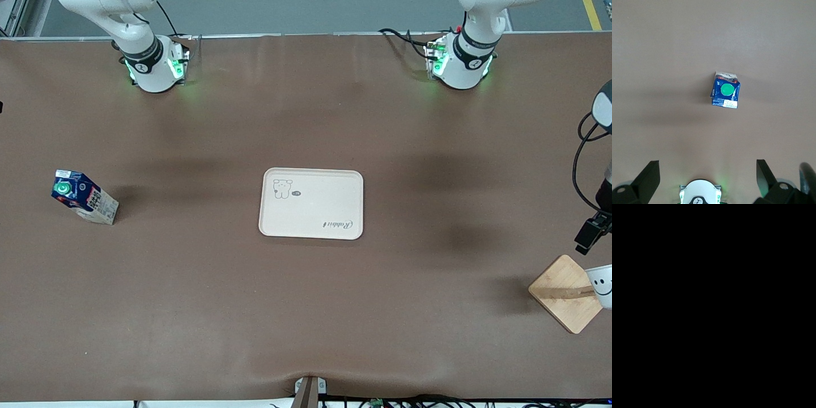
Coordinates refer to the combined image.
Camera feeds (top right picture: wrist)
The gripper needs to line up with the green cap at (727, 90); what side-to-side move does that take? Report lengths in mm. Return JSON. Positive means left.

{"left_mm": -36}

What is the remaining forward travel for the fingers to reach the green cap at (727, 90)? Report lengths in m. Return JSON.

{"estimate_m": 0.282}

